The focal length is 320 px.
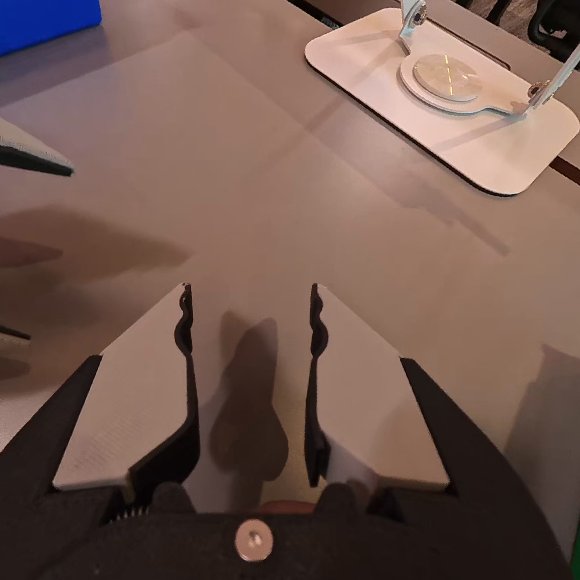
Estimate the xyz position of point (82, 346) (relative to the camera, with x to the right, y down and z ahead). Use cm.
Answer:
(-10.7, 2.9, 15.0)

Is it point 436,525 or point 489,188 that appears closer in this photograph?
point 436,525

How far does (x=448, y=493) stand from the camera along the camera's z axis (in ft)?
0.202

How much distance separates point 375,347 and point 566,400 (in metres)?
0.171

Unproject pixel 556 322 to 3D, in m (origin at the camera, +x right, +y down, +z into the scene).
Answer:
(0.165, 0.023, 0.228)

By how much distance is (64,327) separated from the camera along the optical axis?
153mm

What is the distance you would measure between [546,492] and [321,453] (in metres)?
0.170

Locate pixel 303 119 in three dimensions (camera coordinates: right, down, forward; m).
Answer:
(0.006, -0.133, 0.276)

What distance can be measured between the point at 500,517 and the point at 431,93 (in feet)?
1.114

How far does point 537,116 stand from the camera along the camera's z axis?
33.9 cm

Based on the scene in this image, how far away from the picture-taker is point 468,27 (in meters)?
0.412

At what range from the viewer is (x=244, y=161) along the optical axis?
23.9cm

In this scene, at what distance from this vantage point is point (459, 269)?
0.233 m

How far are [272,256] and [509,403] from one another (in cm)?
15.7

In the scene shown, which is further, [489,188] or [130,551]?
[489,188]

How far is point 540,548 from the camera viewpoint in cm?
5.5

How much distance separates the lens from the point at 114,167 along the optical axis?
8.28 inches

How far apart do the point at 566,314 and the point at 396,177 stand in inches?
5.68

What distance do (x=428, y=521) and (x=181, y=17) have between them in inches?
15.97

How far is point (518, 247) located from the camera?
10.04 inches
